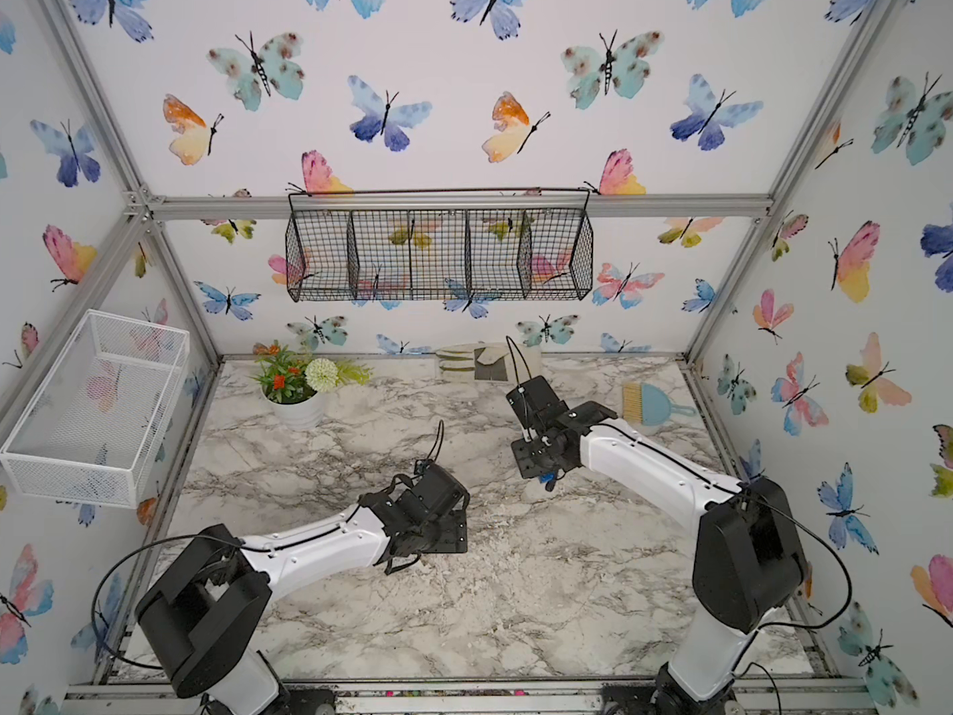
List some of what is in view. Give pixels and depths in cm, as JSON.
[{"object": "blue dustpan brush", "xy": [643, 404], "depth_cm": 113.8}, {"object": "potted flower plant", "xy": [284, 376], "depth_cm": 97.7}]
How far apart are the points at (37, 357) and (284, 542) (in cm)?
47.4
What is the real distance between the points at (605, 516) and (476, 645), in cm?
34.9
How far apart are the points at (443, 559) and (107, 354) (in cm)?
66.3
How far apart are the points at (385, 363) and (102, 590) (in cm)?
85.6
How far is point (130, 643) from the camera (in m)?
0.827
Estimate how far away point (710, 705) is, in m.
0.640
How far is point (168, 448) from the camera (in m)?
1.097
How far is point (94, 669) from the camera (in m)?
0.844
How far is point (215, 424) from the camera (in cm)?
110.8
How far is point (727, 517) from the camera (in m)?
0.475
